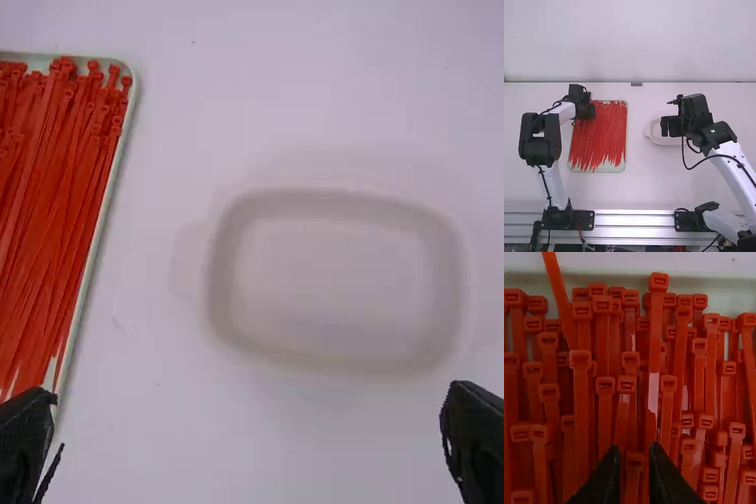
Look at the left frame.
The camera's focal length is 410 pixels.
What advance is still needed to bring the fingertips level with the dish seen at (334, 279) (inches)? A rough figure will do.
9 inches
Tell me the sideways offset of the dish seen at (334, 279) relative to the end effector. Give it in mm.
right by 68 millimeters
